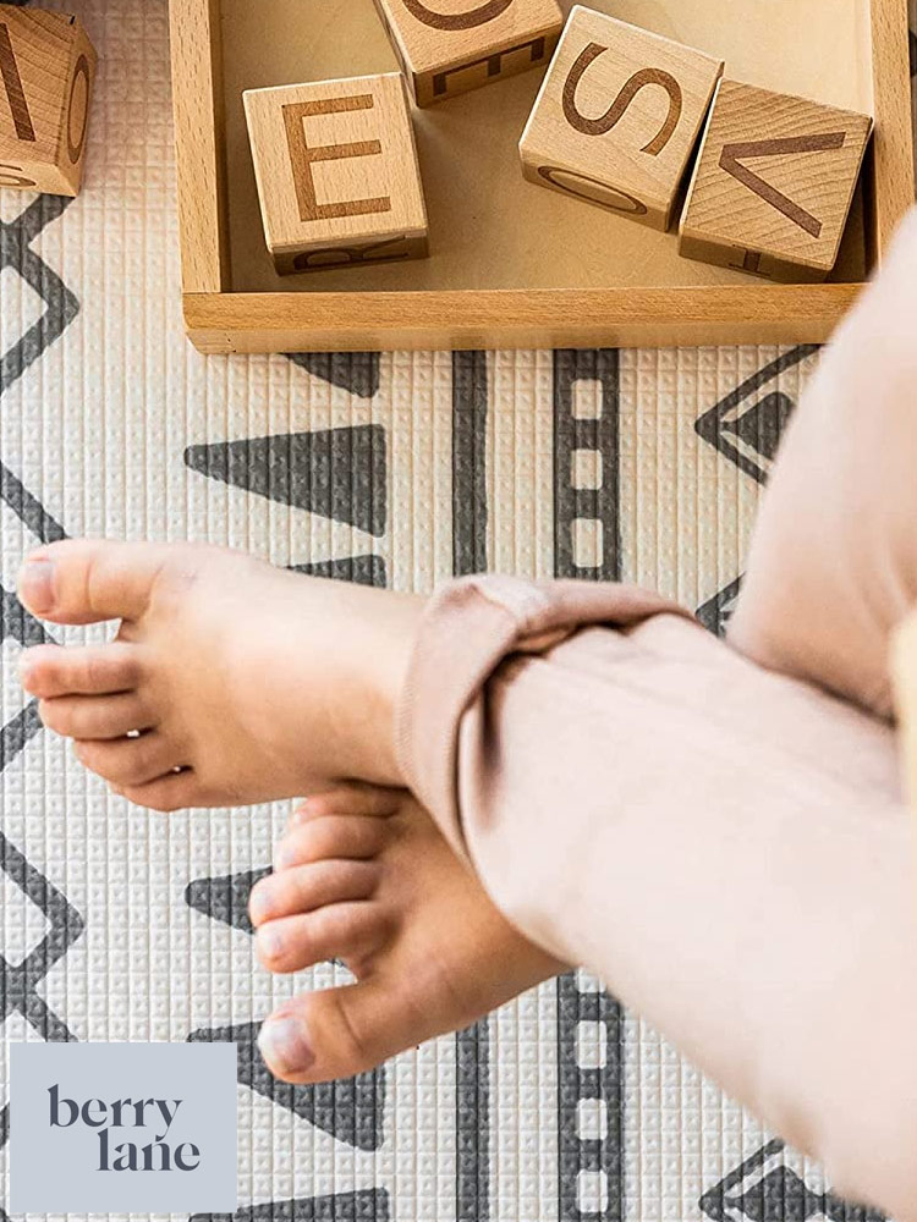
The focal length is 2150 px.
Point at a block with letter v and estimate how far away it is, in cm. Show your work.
Pixel: (773, 183)
Endpoints: (739, 269), (807, 100)
Span in pixels = sqrt((807 - 739)^2 + (269 - 100)^2) = 182 px
Real span: about 4.3 cm
Depth = focal length * real span / span in pixels = 2150 * 4.3 / 182 = 50.8 cm
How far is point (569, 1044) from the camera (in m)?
0.550
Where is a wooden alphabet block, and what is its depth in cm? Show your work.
Pixel: (336, 172)
Endpoints: (312, 82), (363, 263)
Span in pixels = sqrt((363 - 312)^2 + (263 - 82)^2) = 188 px
Real span: about 4.4 cm
Depth = focal length * real span / span in pixels = 2150 * 4.4 / 188 = 50.3 cm
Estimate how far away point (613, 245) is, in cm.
52.9
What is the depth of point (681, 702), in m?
0.396
